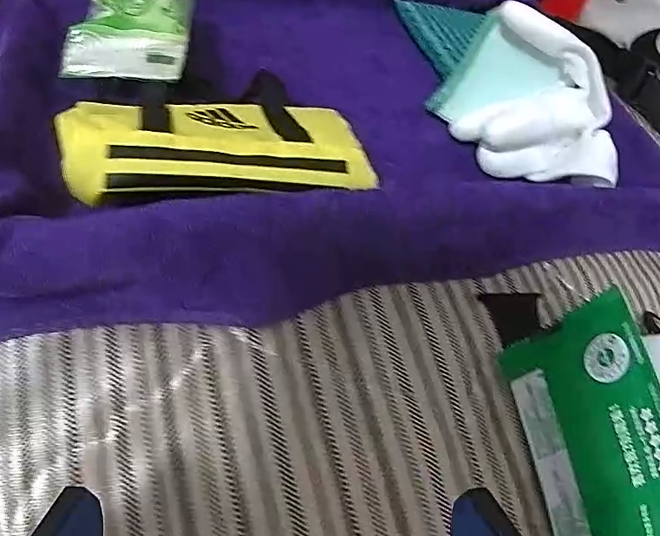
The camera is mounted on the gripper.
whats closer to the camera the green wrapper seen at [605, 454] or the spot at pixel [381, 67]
green wrapper seen at [605, 454]
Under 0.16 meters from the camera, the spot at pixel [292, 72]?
no
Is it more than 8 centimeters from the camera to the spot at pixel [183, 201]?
yes
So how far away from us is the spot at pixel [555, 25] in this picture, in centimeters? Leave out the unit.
22.7
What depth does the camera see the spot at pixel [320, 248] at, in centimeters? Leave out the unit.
17.1
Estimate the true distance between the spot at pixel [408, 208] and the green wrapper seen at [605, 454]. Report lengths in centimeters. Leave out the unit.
10.5
